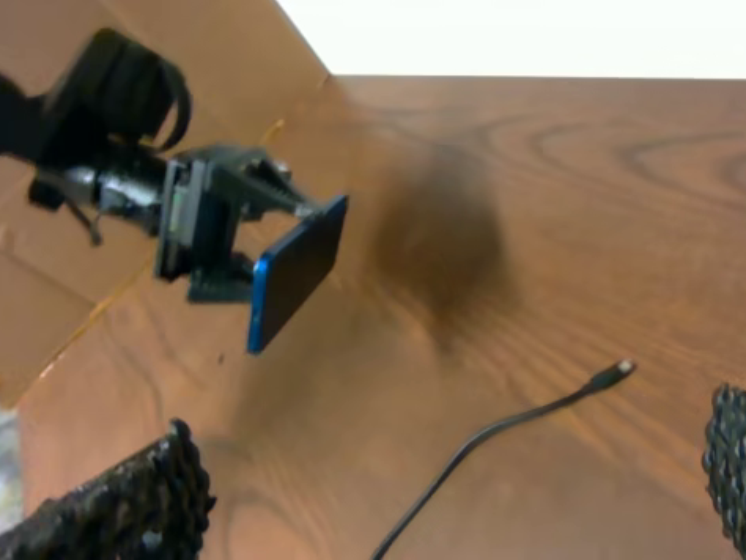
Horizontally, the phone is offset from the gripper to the left.
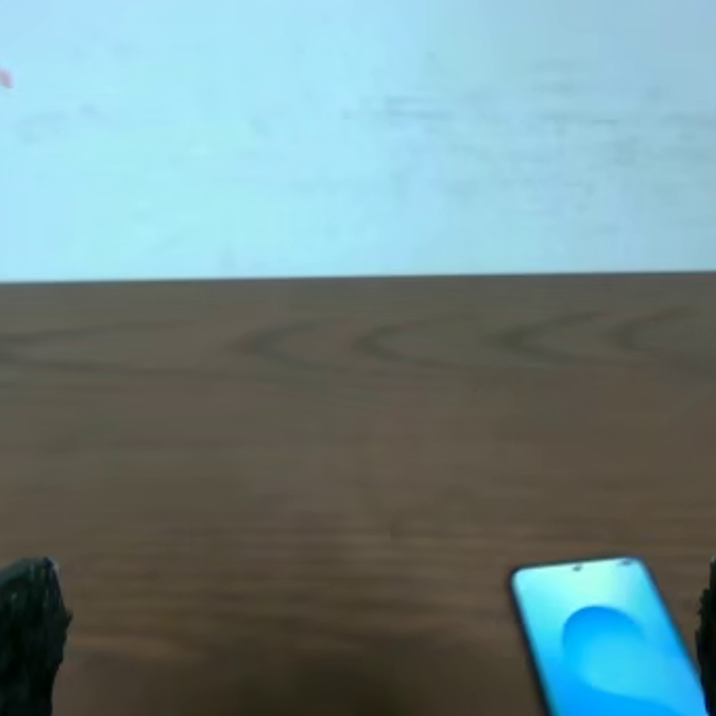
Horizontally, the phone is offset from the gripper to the right.
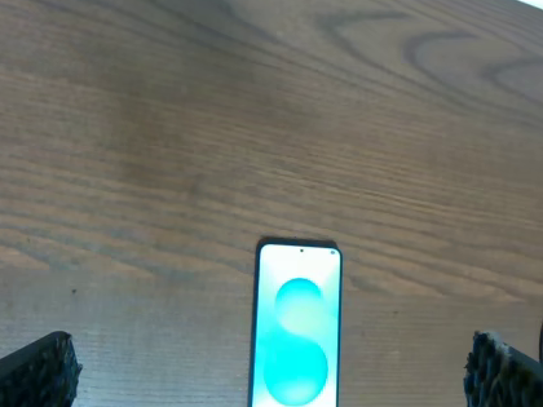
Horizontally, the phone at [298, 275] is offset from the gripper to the right.
